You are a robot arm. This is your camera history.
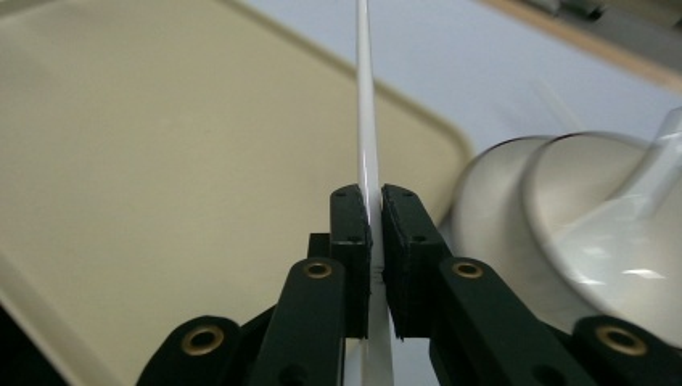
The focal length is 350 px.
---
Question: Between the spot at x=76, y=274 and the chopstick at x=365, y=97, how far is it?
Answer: 0.176 meters

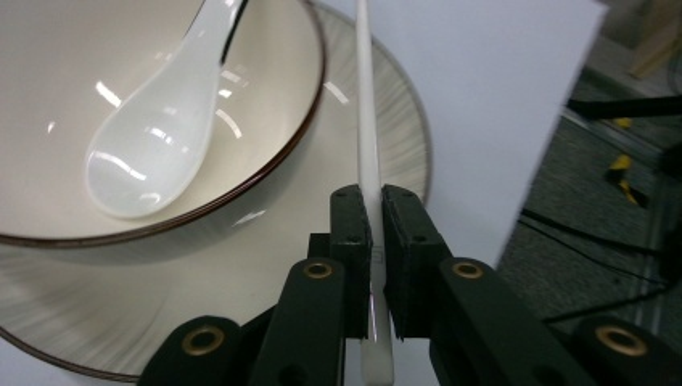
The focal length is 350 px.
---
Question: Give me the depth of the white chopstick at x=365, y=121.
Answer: 0.132 meters

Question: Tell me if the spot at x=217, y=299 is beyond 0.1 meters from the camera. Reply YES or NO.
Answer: YES

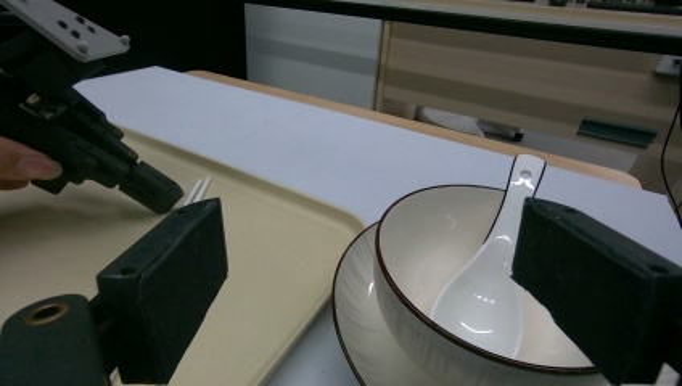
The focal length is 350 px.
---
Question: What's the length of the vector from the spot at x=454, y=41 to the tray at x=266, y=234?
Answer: 1.286 meters

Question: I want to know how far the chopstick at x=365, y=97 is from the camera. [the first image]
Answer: 0.131 meters

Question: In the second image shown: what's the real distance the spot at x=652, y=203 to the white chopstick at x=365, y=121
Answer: 1.340 meters

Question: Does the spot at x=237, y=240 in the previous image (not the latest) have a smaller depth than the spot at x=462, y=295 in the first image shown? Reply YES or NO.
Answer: NO

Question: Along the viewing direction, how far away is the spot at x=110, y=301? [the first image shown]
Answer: 0.177 meters

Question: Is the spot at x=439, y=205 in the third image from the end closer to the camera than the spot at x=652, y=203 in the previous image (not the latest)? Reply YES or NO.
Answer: YES

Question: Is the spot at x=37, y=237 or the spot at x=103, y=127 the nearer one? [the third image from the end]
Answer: The spot at x=37, y=237

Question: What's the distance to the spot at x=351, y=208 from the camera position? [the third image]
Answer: 0.302 meters

